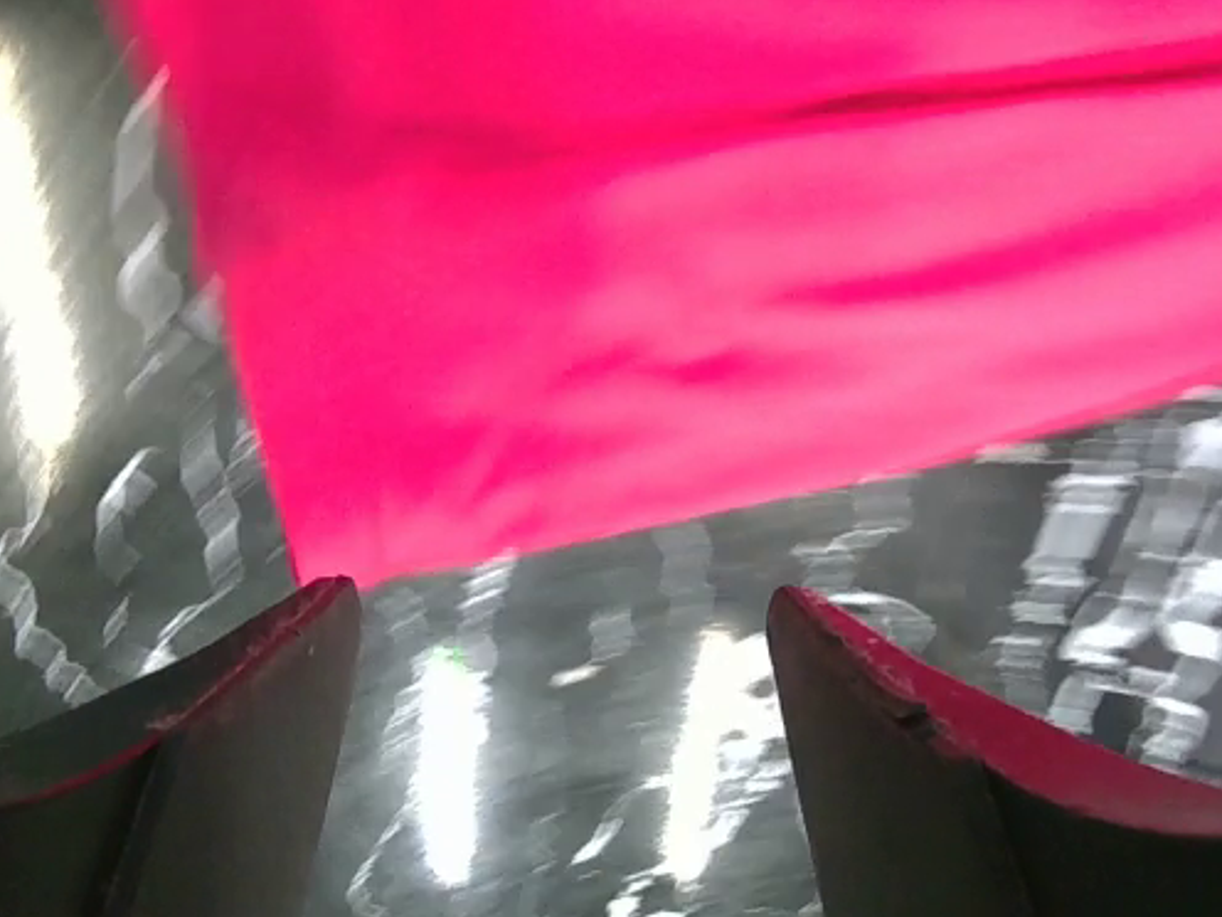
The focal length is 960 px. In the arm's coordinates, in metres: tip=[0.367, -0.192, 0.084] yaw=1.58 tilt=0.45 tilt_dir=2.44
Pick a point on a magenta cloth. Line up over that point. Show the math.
Magenta cloth: at (651, 198)
Where the gripper would land: (468, 404)
Offset right in the image ≈ 0.039 m
Offset up in the image ≈ 0.042 m
Image right, in the arm's axes = (cos(yaw), sin(yaw)) = (cos(1.58), sin(1.58)) = (-0.009, 1.000)
Image up, in the arm's axes = (-sin(yaw), cos(yaw)) = (-1.000, -0.009)
Move = offset right × image right + offset up × image up = 0.039 × (-0.009, 1.000) + 0.042 × (-1.000, -0.009) = (-0.042, 0.039) m
Target = tip + move = (0.367, -0.192) + (-0.042, 0.039) = (0.325, -0.153) m
Length of the move = √((-0.042)² + 0.039²) = 0.057 m
Lined up to begin with (within 0.02 m)? 0.057 ≥ 0.02, so no
